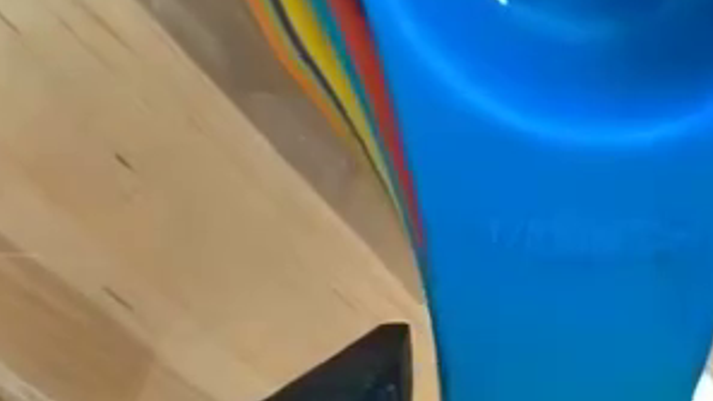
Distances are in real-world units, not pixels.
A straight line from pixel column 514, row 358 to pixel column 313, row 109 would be 8.6 cm long.
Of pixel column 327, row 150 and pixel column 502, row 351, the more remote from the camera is pixel column 327, row 150.
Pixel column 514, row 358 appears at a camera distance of 9.5 cm.
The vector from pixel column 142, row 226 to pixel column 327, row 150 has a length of 4.4 cm.
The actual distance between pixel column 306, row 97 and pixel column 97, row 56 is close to 4.1 cm.
